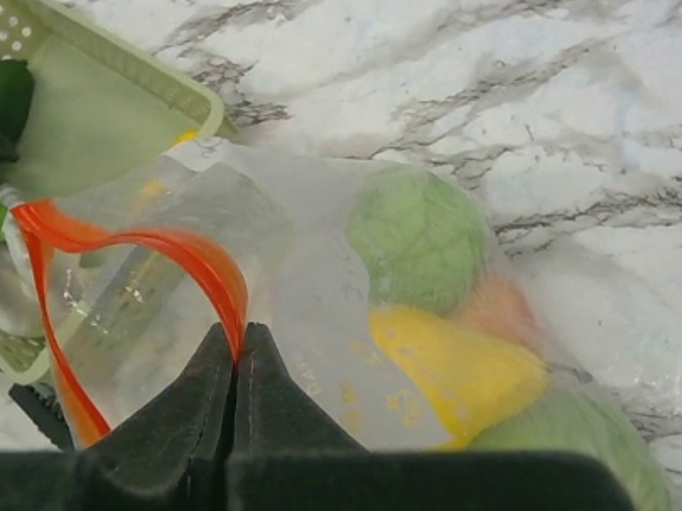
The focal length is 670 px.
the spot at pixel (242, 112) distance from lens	477 mm
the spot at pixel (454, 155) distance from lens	418 mm
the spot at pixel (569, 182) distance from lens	393 mm
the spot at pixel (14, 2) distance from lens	515 mm
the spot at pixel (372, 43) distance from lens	460 mm
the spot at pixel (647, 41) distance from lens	403 mm
